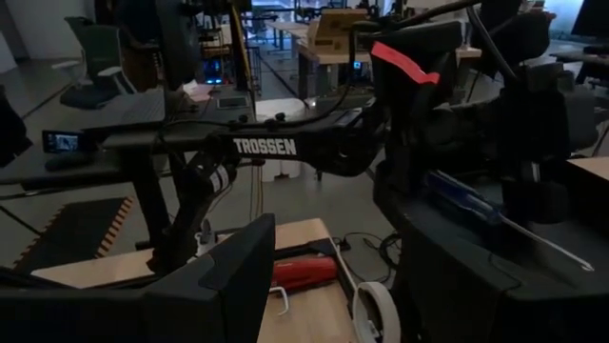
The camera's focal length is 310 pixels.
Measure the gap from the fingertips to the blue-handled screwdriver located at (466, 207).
10.6 inches
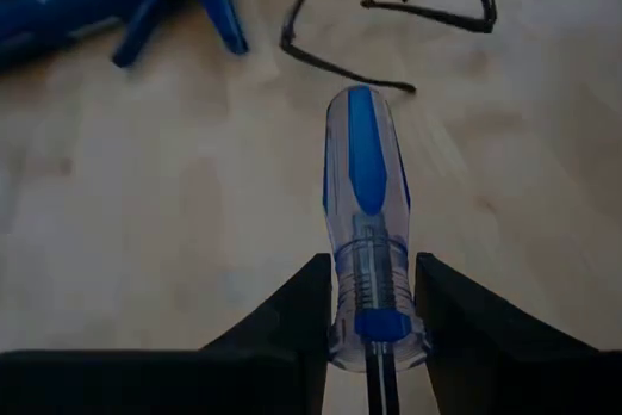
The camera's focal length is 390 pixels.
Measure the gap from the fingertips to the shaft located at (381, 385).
1.5 inches
